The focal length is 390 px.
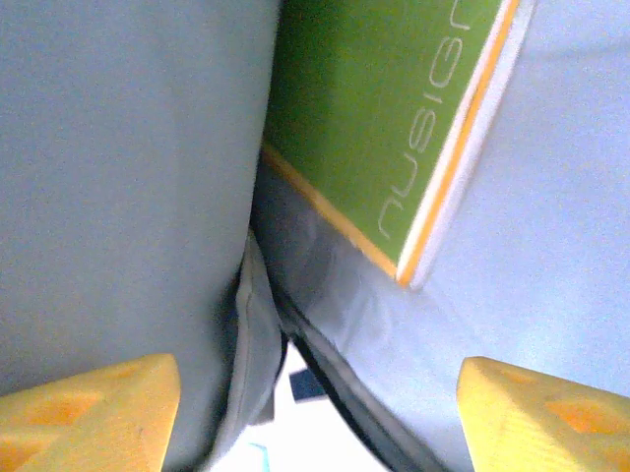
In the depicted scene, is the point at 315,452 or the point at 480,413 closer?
the point at 480,413

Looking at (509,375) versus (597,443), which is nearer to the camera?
(597,443)

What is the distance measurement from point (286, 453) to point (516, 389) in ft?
1.293

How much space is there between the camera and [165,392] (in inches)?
3.46

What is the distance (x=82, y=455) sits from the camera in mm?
58

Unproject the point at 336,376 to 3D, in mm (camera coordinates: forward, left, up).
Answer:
(250, -15, -91)

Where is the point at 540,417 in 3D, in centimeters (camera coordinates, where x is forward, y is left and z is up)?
(6.4, -3.8, -3.0)

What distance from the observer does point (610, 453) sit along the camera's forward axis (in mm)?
58

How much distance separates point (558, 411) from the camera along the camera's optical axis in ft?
0.233

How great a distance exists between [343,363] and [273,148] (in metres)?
0.171

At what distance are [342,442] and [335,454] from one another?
0.018 meters

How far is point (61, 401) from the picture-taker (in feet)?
0.235

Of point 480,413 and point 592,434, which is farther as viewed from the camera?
point 480,413

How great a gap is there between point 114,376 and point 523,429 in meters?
0.078

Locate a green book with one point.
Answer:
(384, 128)

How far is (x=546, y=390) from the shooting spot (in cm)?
7.3

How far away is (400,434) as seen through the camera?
0.680ft

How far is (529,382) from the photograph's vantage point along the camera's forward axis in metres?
0.076
